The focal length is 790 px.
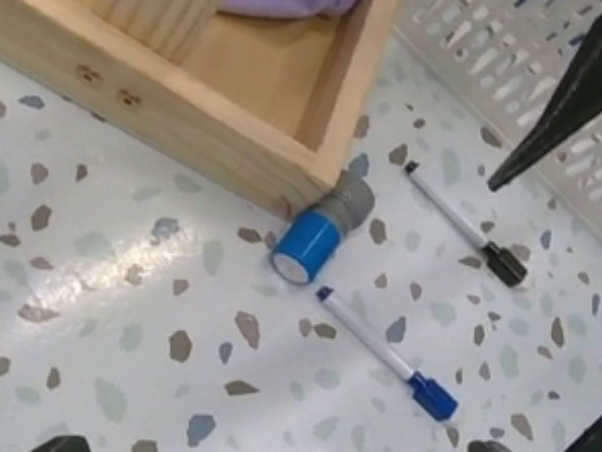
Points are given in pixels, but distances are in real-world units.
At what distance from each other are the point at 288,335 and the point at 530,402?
171 mm

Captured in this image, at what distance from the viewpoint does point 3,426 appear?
34.3 cm

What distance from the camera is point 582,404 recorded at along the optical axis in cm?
50.6

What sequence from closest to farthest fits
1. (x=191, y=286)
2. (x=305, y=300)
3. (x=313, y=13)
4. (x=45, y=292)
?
(x=45, y=292) → (x=191, y=286) → (x=305, y=300) → (x=313, y=13)

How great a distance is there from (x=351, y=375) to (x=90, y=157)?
0.180 meters

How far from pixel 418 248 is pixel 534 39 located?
14.4 centimetres

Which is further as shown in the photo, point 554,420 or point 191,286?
point 554,420

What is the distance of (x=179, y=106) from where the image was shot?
0.389m

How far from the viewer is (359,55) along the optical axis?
445 mm

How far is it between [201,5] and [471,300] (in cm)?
24.8

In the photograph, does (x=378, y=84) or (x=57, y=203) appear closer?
(x=57, y=203)

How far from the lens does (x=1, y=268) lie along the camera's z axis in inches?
14.45

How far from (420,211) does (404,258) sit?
1.42 inches

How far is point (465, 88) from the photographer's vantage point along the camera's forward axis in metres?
0.541

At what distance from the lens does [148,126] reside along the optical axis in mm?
410

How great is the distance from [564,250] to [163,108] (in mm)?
302

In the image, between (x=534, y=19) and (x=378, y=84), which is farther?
(x=378, y=84)

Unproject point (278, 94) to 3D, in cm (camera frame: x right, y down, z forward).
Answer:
(-1.3, -7.5, 46.9)

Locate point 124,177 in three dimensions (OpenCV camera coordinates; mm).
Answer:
(-90, -24, 412)

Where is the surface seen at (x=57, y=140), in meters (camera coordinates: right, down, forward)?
(-0.121, -0.041, 0.402)

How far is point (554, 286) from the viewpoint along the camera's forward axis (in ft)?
1.739

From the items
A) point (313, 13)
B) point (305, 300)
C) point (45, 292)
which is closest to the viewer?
point (45, 292)

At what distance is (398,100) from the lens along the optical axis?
0.520 metres
